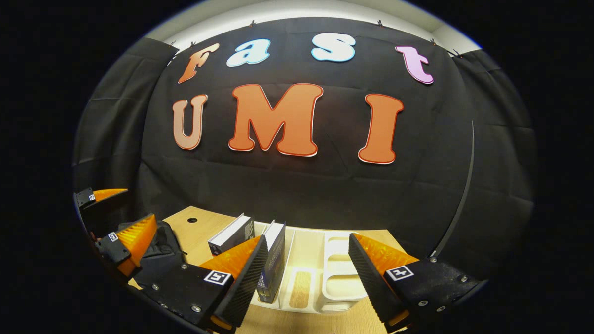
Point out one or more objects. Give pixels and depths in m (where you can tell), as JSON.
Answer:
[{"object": "blue book", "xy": [271, 262]}, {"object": "white-covered book", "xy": [229, 235], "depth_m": 0.258}]

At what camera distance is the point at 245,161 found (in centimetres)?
62.3

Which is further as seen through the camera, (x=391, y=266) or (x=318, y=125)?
(x=318, y=125)

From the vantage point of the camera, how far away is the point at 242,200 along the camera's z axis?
69.1 cm

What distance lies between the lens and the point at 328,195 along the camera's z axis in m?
0.606

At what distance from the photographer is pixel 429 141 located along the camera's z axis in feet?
1.528

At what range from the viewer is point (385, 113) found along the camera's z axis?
0.469m

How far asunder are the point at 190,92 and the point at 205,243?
0.786 metres

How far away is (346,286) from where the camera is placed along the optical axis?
0.207 m

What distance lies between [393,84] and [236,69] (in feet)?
2.073

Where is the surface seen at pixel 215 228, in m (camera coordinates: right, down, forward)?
(-0.368, 0.310, 0.596)

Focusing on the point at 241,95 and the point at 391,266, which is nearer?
the point at 391,266

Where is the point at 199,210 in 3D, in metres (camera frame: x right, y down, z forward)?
(-0.562, 0.276, 0.755)

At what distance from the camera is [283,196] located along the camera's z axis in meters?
0.644

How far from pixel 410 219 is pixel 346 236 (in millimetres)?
477

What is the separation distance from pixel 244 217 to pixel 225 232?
7.6 cm

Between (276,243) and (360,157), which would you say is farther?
(360,157)

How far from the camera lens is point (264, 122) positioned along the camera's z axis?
55.4 centimetres
